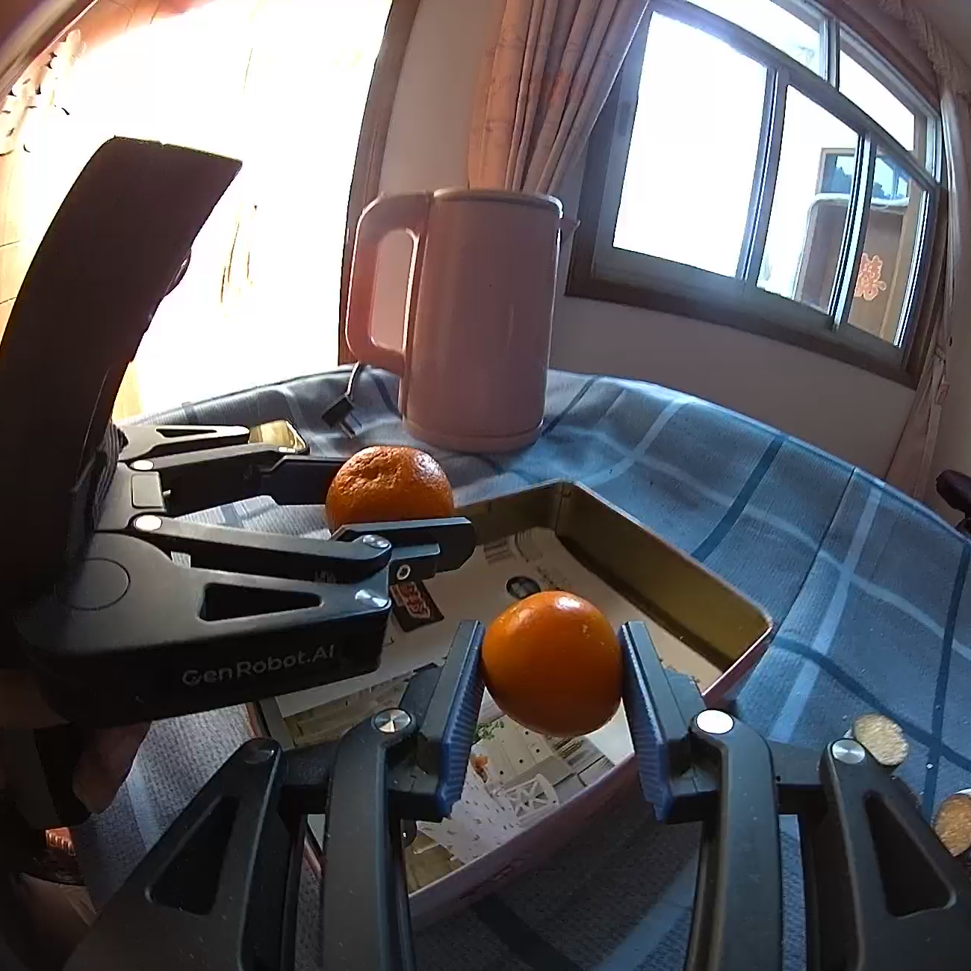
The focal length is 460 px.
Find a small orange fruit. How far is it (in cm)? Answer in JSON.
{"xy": [549, 652], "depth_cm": 9.8}
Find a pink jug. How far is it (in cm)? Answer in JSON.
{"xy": [470, 362], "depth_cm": 36.8}
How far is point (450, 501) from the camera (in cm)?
15.9
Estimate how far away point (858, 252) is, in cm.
124.9
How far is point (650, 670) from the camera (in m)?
0.094
